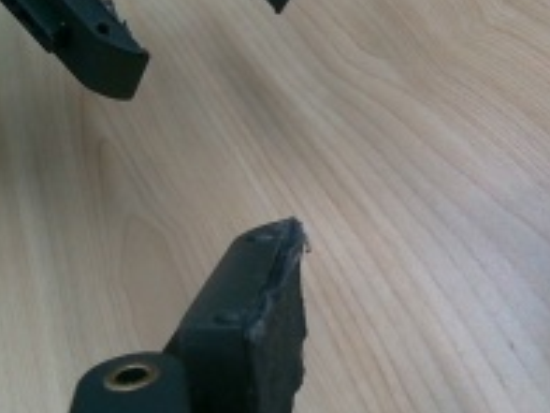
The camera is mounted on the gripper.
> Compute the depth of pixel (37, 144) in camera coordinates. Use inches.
13.1 inches
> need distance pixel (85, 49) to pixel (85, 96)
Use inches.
6.6 inches
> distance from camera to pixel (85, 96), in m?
0.345 metres
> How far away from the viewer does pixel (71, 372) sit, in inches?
9.2 inches
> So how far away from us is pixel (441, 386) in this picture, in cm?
17.5 centimetres
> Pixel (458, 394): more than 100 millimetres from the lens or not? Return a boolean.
True
